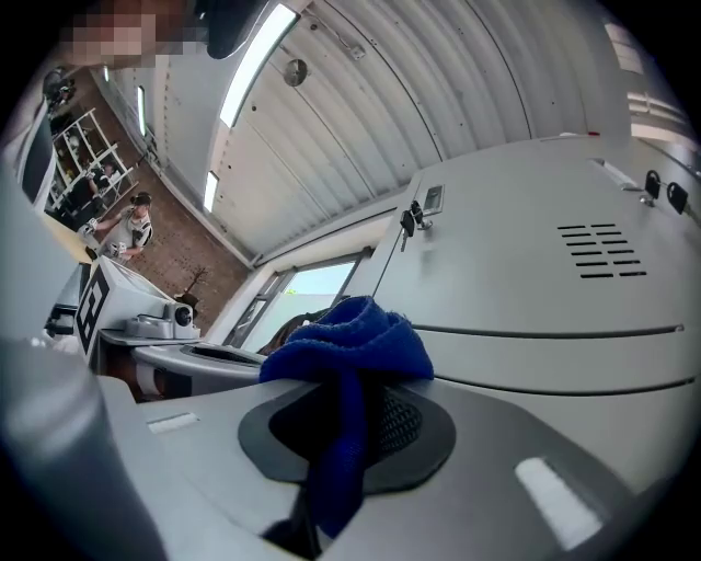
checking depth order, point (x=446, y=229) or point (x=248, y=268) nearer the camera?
point (x=446, y=229)
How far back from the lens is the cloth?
approximately 8.0 cm
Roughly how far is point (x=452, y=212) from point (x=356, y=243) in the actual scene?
approximately 167.1 cm
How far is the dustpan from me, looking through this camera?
The camera can't see the dustpan from here.
